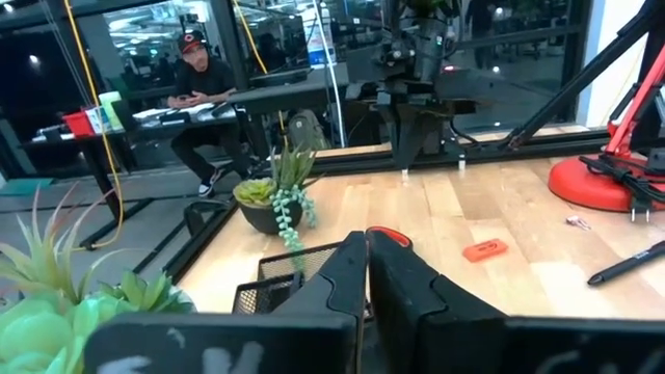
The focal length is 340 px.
What's the range from the camera to the spot at pixel (286, 45)? -> 310.5 cm.
Which of the spot at pixel (22, 277) and the spot at pixel (2, 105) is at the front, depth-wise? -> The spot at pixel (22, 277).
How much farther away does the spot at pixel (88, 145) sit than the spot at pixel (428, 73)? -> 214.2 cm.
